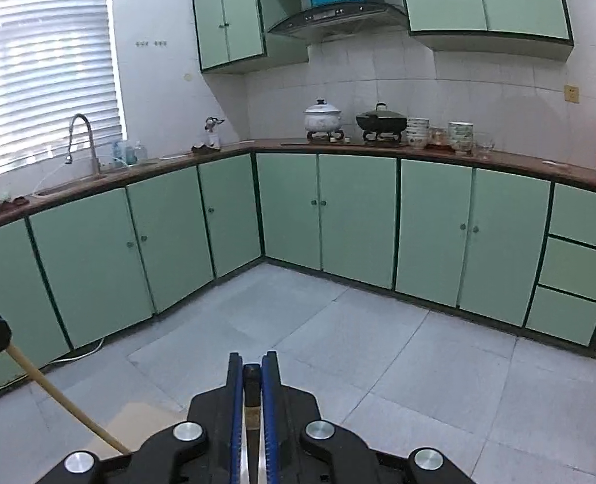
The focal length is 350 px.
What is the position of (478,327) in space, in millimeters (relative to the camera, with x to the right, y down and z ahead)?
(913, 400, 1556)

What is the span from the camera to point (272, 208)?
2.226m

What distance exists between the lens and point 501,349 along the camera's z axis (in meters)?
1.377

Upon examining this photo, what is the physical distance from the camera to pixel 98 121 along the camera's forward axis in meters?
1.809

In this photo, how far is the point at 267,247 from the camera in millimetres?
2376

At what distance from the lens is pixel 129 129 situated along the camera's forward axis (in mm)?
1987

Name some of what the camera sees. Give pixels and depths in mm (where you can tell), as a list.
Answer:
- grey tiled floor (423, 369): 1326 mm
- black chopstick (252, 478)
- wooden chopstick (67, 404)

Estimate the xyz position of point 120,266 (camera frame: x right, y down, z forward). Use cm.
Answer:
(-84.7, 10.9, 152.5)

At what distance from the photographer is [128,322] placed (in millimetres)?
1600

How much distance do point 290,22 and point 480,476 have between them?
2272 millimetres

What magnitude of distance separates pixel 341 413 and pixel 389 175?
1103 mm

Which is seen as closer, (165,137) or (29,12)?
(29,12)

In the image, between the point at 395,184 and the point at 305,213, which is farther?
the point at 305,213

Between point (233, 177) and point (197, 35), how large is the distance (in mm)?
1212

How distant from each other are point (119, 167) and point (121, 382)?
1.296 m

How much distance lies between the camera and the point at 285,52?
208.9cm

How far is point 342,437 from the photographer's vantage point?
70 mm
